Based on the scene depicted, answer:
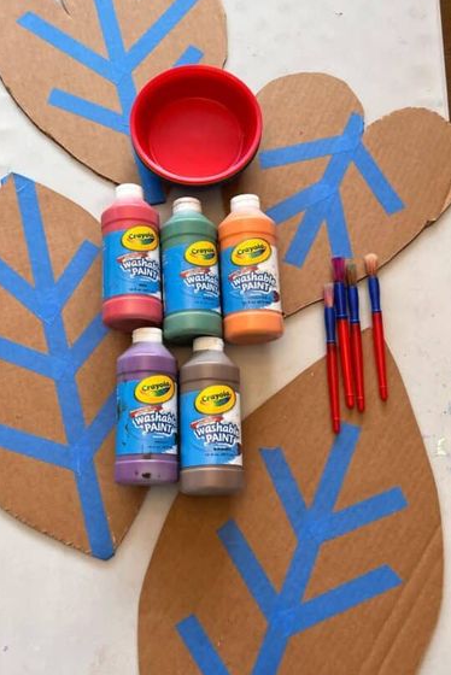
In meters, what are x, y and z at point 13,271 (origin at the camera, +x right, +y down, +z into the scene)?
(-0.25, -0.08, 0.79)

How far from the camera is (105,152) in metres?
0.83

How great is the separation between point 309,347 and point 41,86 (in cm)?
48

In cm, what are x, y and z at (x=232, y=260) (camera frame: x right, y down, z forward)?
(1, -9, 74)

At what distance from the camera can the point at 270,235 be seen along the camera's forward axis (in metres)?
0.75

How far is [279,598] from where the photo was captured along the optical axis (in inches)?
27.2

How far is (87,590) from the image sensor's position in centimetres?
69

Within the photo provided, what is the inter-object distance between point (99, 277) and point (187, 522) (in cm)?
30

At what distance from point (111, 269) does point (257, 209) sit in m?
0.18

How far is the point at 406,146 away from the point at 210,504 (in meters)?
0.51

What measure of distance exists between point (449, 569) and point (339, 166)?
487mm

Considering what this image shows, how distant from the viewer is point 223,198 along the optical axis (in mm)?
819

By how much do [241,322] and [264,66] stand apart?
0.38 m

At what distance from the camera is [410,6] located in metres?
0.92

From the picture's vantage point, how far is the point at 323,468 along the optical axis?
73 centimetres

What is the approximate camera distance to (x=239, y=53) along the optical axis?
35.0 inches

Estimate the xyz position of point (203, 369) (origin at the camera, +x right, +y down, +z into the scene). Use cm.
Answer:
(-2, 3, 69)

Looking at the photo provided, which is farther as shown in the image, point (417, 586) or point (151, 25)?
point (151, 25)

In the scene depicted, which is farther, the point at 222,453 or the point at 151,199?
the point at 151,199

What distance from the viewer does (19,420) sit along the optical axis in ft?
2.41
